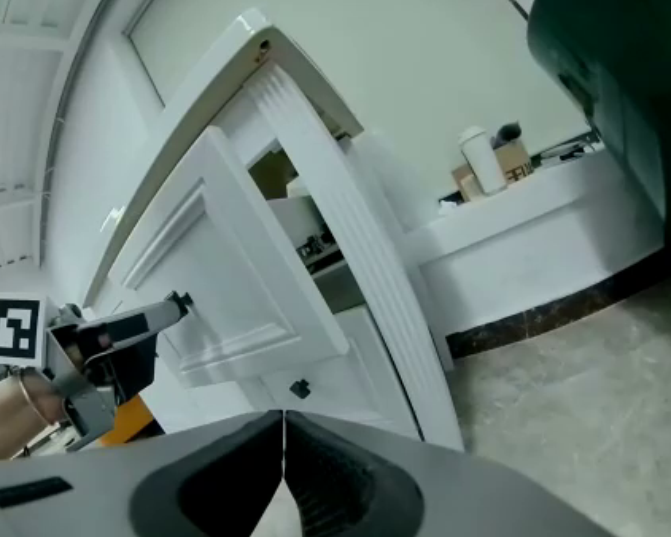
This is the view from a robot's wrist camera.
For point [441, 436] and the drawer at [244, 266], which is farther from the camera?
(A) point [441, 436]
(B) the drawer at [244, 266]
(A) point [441, 436]

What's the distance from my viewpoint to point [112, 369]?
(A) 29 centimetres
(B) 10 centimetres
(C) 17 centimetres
(C) 17 centimetres

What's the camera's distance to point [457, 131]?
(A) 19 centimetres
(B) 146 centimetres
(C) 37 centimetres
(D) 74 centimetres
(D) 74 centimetres

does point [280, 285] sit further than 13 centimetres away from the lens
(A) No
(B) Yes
(B) Yes

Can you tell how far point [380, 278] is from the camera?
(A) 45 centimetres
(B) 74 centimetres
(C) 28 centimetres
(C) 28 centimetres

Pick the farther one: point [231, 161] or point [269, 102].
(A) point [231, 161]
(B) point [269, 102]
(B) point [269, 102]

